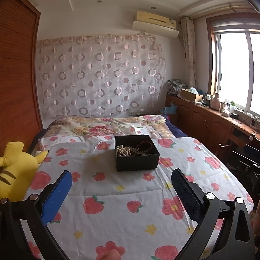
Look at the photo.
distance from the folded floral quilt at (106, 125) to the wooden cabinet at (212, 121) in millimeters?
=> 1332
Estimate how far from the lens the wooden cabinet at (212, 121) is. Answer in millimeters.
=> 1332
Estimate the distance from the camera to the black open box at (136, 160). Answer in millimeters.
=> 345
Need the farther of the spot at (35, 105) and the spot at (140, 221) from the camera.
=> spot at (35, 105)
